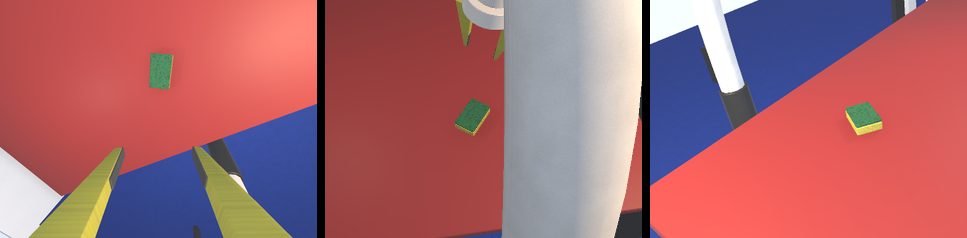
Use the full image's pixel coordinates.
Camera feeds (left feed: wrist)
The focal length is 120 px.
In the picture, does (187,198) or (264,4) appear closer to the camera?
(264,4)

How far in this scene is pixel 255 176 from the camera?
4.110ft

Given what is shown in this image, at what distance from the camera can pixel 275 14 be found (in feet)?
0.848

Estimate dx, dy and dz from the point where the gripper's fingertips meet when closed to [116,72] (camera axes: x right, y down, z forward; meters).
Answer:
(-0.126, -0.165, 0.280)

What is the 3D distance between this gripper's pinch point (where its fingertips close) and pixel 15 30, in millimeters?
584

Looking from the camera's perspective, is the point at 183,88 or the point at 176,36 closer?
the point at 176,36

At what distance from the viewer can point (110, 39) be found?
1.093 ft

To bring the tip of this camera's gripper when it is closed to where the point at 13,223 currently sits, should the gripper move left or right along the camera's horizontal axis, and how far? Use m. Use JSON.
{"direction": "left", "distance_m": 0.687}

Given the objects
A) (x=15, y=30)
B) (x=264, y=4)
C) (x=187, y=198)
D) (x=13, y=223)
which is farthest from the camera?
(x=187, y=198)

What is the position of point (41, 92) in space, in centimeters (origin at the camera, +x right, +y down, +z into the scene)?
(-42.8, -9.5, 44.8)

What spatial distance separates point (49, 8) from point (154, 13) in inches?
11.25

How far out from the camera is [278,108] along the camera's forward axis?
13.26 inches

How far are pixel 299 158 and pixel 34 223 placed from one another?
195.7 cm

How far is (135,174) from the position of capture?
1.557 m

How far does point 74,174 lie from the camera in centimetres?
63.9

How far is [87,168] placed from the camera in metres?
0.600

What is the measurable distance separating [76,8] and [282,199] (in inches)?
86.08

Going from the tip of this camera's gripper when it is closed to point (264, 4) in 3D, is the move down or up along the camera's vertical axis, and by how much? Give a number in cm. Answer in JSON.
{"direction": "up", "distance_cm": 26.2}

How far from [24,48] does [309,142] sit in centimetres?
182.8

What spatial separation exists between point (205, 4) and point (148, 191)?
6.165 feet

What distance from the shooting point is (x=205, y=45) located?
0.302 m

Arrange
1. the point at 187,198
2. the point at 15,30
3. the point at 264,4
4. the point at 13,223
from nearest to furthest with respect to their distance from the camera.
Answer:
the point at 264,4 < the point at 15,30 < the point at 13,223 < the point at 187,198

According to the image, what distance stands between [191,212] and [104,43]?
213.6 cm

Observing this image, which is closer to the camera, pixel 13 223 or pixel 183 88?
pixel 183 88

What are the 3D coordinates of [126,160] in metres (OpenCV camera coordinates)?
(-0.135, 0.176, 0.525)

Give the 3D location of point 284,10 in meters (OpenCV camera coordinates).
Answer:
(0.261, -0.226, 0.253)

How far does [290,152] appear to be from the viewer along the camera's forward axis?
107.4cm
